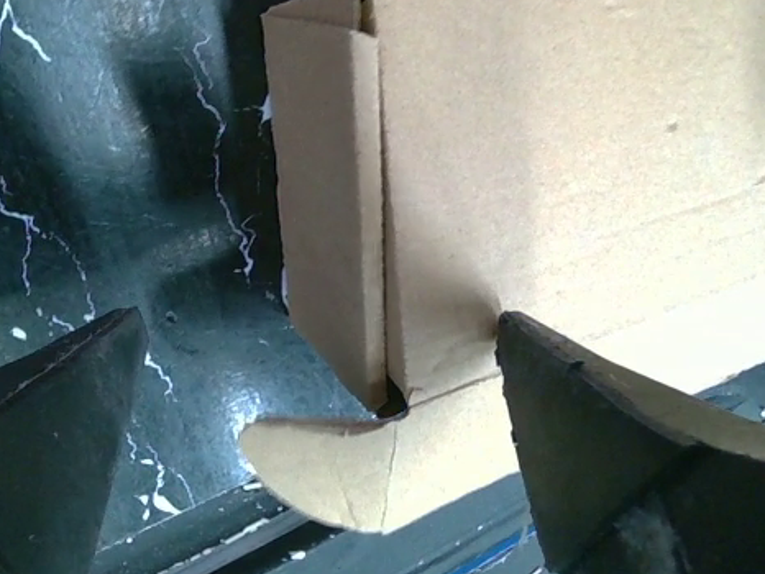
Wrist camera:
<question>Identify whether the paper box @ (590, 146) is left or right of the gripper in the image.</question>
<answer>Right</answer>
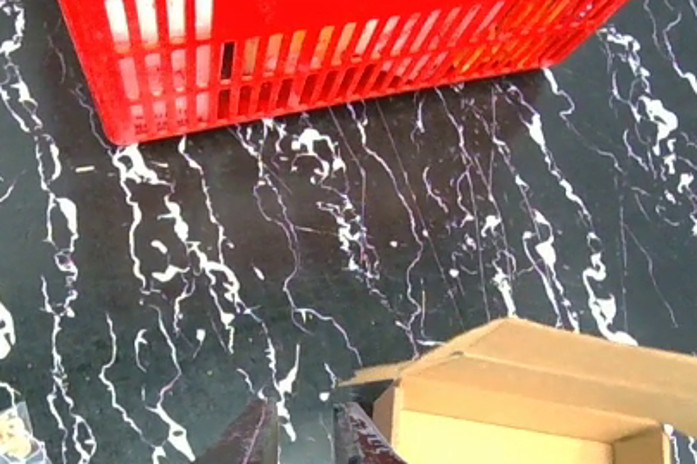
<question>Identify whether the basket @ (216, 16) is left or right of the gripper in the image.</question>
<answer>Left</answer>
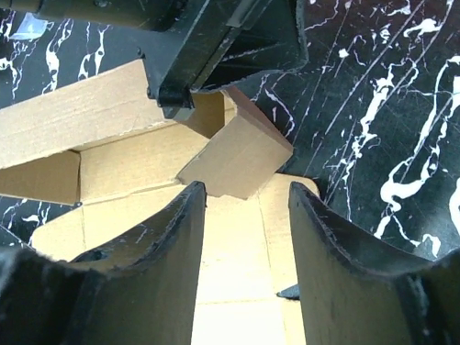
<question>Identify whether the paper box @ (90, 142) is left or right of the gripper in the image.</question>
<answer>Left</answer>
